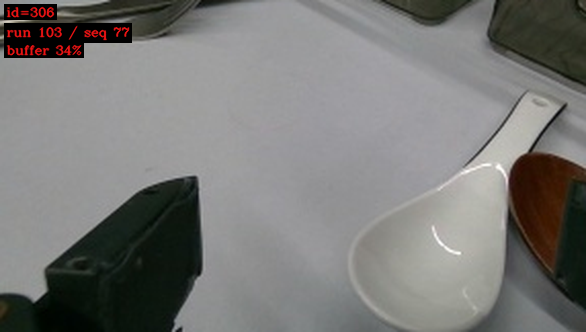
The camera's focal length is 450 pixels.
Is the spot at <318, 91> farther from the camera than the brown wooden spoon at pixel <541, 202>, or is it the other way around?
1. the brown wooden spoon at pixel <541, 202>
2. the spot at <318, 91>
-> 2.
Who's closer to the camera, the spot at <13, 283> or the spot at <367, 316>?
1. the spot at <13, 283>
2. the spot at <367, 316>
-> 2.
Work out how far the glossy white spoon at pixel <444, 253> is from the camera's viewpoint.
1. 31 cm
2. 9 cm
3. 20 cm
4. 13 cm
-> 4.
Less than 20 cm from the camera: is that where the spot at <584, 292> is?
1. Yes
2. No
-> 1.
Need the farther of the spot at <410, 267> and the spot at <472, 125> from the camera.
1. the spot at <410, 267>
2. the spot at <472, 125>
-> 2.
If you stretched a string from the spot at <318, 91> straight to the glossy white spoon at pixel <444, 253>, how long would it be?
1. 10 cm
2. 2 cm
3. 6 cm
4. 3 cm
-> 1.
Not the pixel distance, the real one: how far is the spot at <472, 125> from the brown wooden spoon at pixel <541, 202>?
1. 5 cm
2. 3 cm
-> 1.
